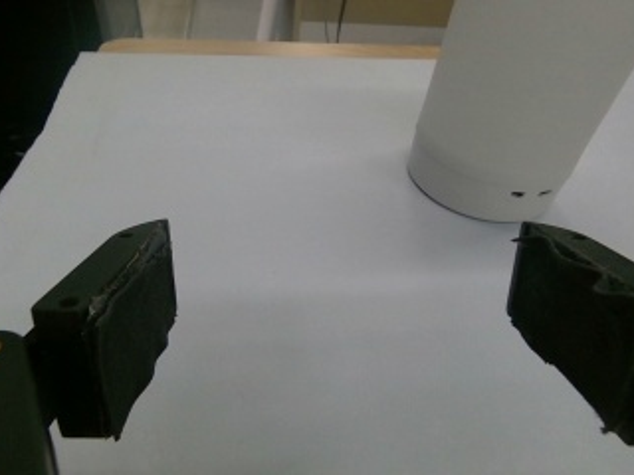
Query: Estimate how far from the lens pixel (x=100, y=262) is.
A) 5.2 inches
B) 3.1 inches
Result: B)
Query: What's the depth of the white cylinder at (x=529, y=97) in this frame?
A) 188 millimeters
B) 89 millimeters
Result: A)
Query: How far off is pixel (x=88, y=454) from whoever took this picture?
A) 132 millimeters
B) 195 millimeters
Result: A)
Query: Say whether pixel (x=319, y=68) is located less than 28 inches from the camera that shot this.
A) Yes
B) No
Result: A)
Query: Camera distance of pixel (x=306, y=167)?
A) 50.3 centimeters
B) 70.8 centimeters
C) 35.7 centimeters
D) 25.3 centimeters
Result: D)
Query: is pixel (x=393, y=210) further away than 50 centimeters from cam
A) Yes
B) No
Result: B)
